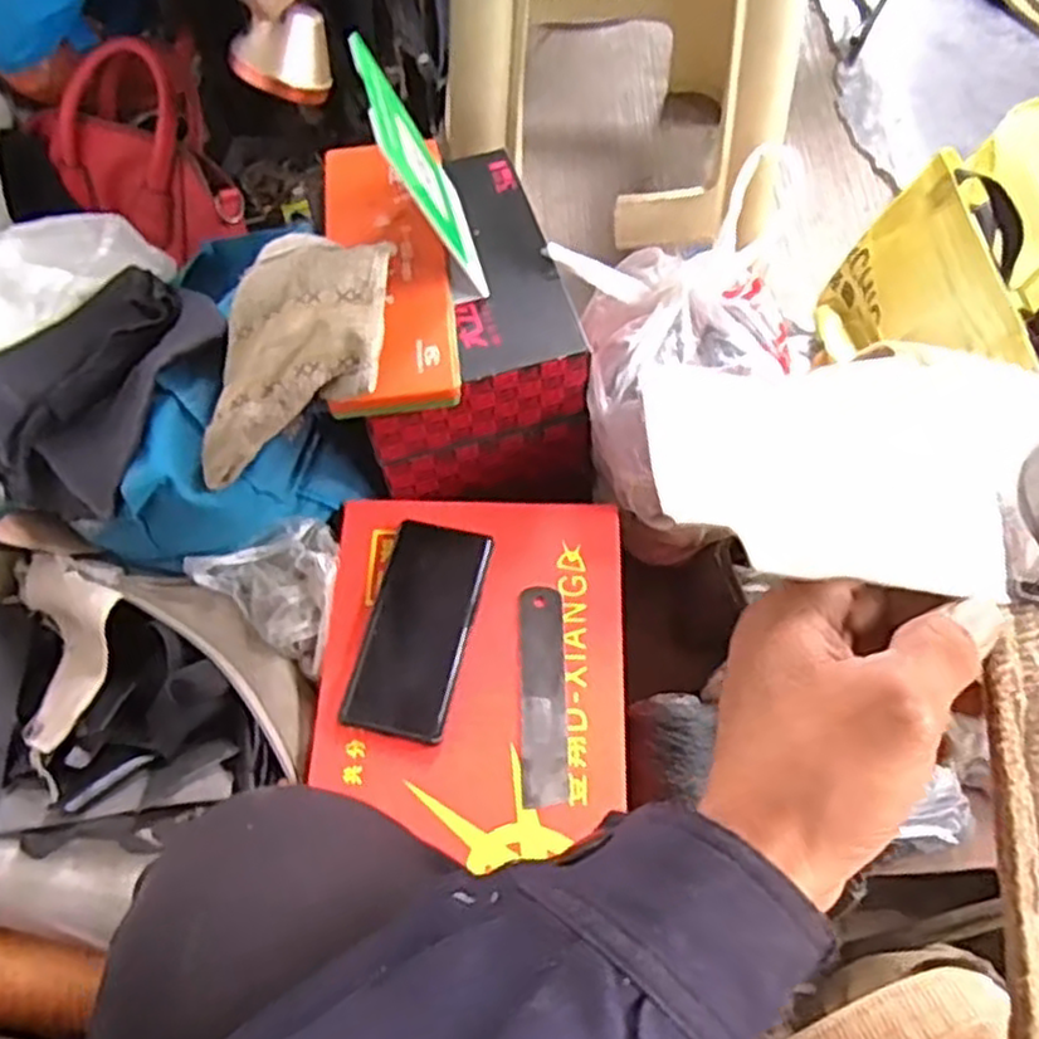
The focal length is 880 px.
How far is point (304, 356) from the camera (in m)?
0.579
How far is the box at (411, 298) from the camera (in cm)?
63.7
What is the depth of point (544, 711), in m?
0.638
